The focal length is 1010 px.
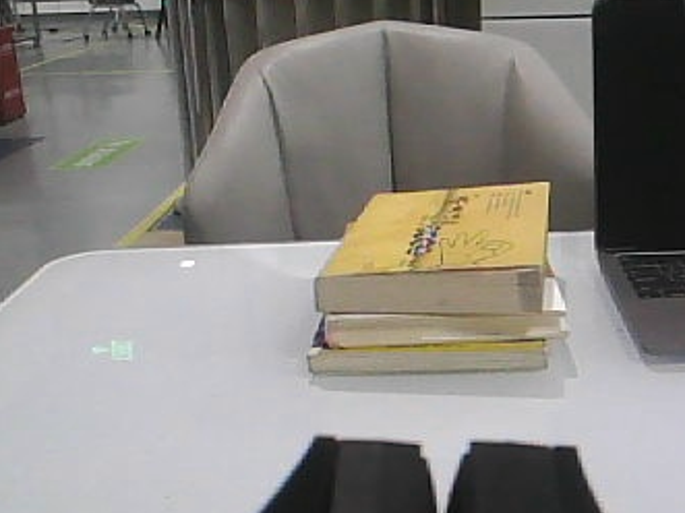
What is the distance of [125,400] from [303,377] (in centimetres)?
10.9

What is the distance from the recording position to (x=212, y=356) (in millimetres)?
696

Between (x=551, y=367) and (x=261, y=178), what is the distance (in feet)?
1.866

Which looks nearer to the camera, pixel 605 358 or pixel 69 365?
pixel 605 358

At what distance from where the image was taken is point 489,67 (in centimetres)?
117.6

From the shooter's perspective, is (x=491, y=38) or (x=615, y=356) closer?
(x=615, y=356)

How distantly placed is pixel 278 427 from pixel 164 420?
0.232 ft

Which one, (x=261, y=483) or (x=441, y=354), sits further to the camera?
(x=441, y=354)

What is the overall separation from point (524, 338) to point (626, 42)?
0.959ft

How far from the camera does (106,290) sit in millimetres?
840

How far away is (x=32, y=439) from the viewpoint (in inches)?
23.68

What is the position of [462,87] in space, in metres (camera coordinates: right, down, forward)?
(0.140, -0.197, 1.182)

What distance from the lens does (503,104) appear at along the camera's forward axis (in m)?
1.174

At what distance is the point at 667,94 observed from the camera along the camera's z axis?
2.605 feet

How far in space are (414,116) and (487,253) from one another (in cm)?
57.3

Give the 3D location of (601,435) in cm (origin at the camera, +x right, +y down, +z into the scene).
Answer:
(14.1, 9.8, 54.3)

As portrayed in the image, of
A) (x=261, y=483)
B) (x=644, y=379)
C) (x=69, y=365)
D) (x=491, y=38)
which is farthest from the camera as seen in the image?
(x=491, y=38)

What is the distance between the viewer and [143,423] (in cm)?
60.9

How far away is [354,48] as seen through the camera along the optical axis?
3.915 ft

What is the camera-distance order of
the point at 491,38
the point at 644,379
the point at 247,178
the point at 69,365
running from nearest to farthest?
the point at 644,379 → the point at 69,365 → the point at 247,178 → the point at 491,38

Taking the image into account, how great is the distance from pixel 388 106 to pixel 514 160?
163 millimetres

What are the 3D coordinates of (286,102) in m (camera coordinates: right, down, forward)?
(-0.062, -0.173, 1.161)

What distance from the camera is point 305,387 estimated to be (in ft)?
2.089
